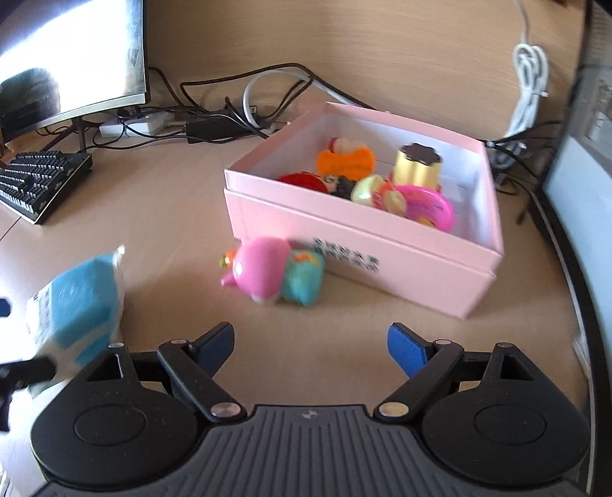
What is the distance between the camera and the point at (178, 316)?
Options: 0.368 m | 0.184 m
0.184 m

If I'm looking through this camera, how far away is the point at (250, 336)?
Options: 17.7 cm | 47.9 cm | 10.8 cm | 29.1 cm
17.7 cm

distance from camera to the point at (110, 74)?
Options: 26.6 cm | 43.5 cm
26.6 cm

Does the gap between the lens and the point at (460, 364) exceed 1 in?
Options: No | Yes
Yes

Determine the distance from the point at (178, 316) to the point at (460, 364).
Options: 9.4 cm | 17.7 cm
17.7 cm

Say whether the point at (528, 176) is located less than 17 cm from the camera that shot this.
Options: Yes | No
No

